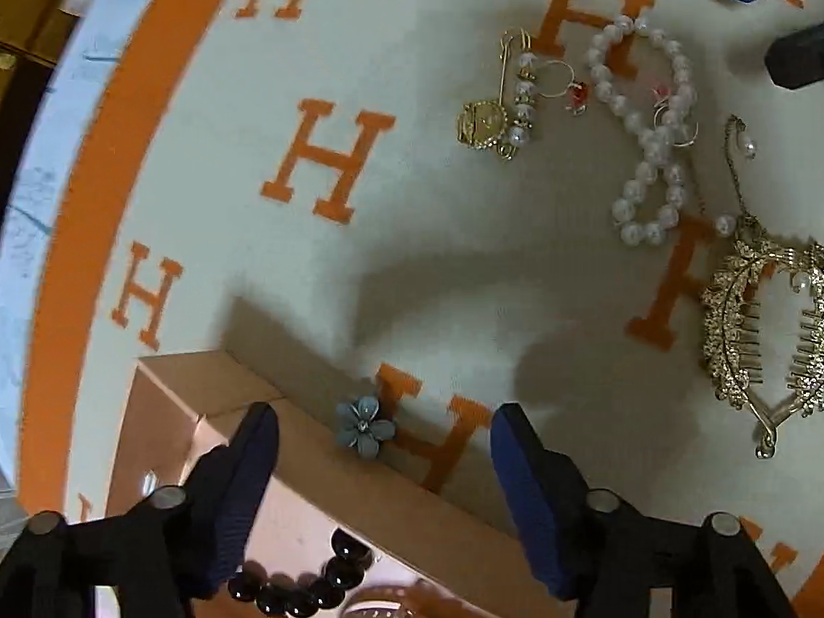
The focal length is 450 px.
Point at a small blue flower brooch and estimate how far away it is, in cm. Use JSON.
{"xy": [363, 431], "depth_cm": 14.7}
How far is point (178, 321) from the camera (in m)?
0.193
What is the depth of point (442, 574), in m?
0.104
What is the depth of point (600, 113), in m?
0.133
